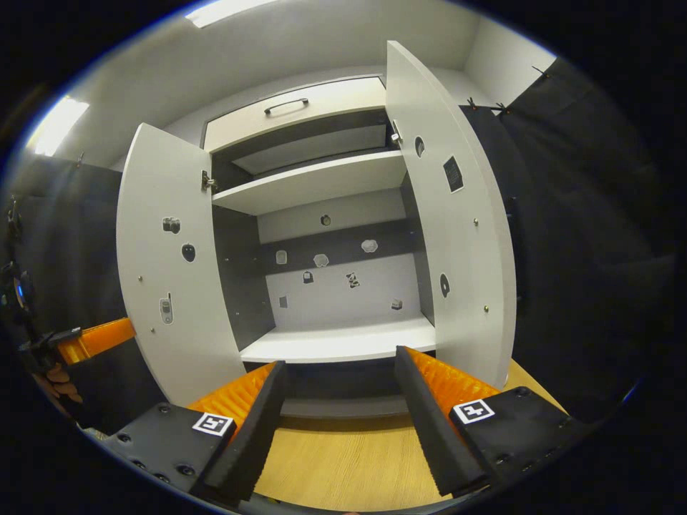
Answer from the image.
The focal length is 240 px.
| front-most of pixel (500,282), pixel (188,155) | pixel (500,282) |
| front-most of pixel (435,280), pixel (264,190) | pixel (435,280) |
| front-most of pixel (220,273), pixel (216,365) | pixel (216,365) |
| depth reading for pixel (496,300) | 181 mm |
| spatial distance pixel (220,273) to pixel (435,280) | 488 mm |
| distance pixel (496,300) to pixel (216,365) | 552 mm |
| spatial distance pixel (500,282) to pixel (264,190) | 518 mm |
